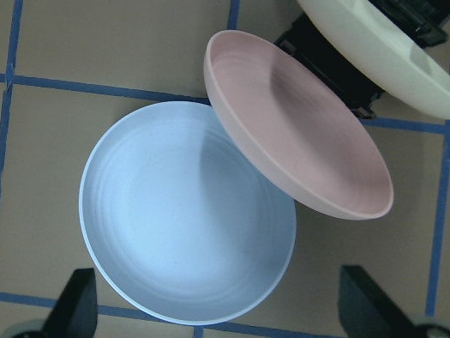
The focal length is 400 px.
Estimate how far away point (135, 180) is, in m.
0.384
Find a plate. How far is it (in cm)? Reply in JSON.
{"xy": [188, 231], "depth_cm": 38.9}
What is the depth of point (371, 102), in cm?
41.0
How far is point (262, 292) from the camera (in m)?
0.343
